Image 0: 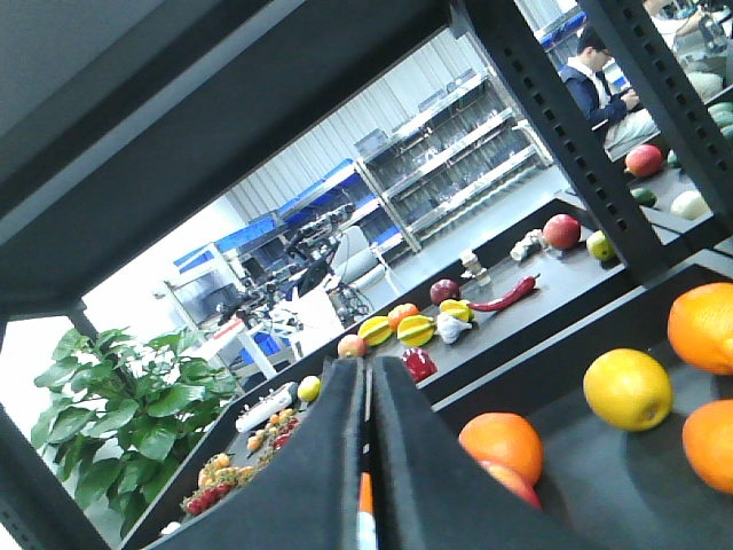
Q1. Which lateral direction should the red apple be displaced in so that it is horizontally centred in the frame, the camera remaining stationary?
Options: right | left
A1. left

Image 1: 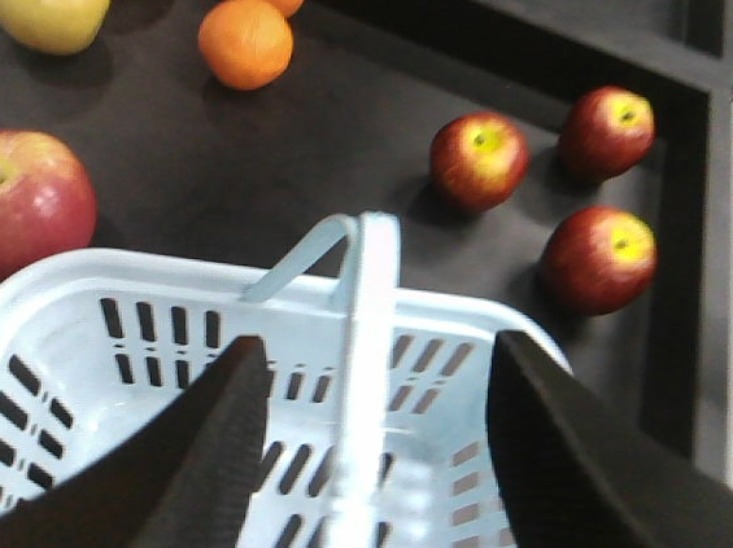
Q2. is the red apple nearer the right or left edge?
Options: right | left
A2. right

